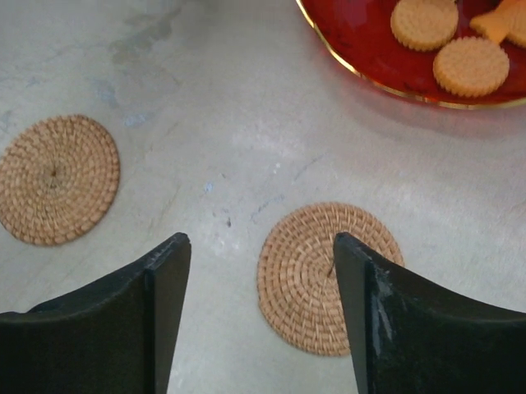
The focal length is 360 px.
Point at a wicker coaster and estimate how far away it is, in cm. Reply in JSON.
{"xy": [296, 275], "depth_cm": 23.9}
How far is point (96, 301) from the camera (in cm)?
7.5
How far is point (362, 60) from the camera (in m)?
0.269
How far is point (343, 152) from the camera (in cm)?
26.0
